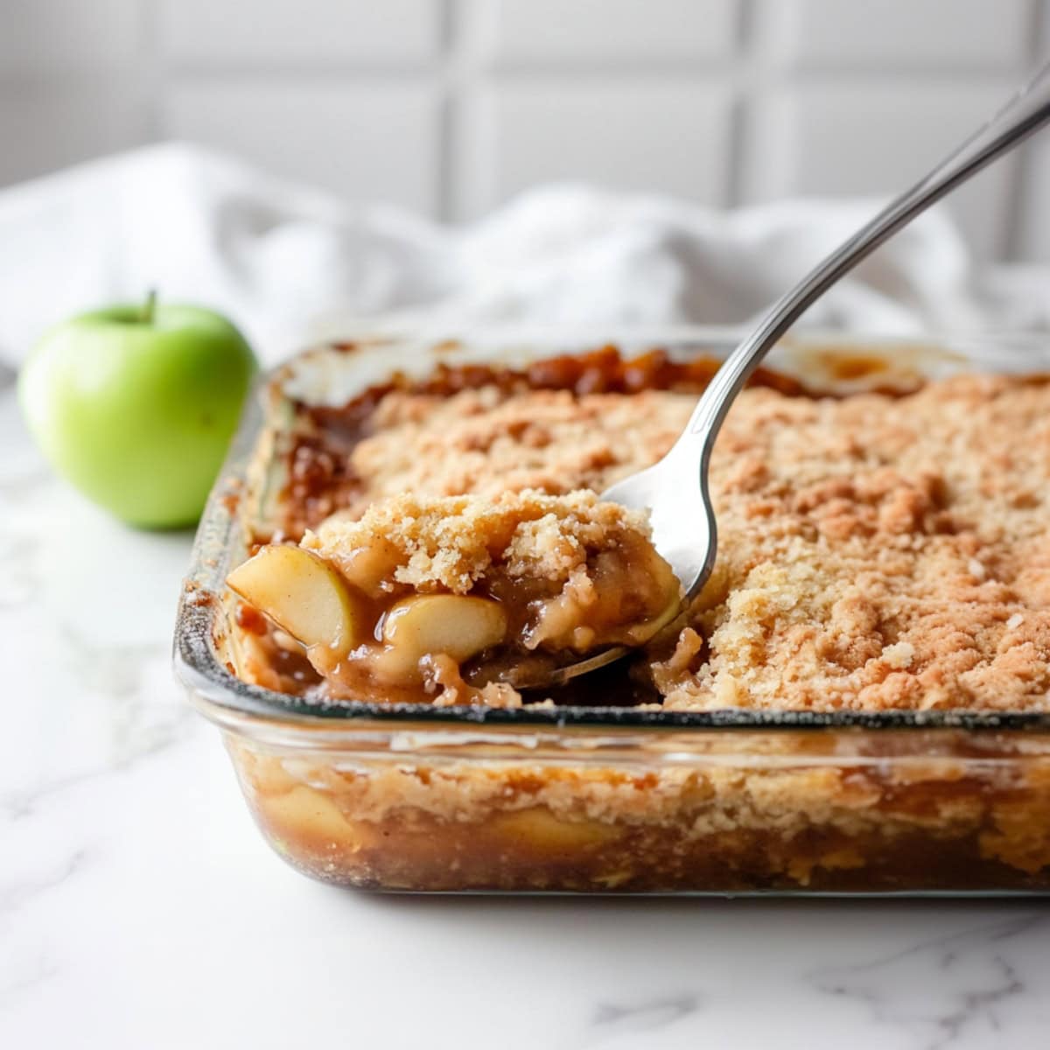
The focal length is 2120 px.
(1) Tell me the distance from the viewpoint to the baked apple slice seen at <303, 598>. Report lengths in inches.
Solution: 19.7 inches.
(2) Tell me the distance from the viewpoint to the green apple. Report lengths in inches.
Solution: 26.8 inches.
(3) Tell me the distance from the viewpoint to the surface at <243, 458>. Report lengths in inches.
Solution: 23.9 inches.
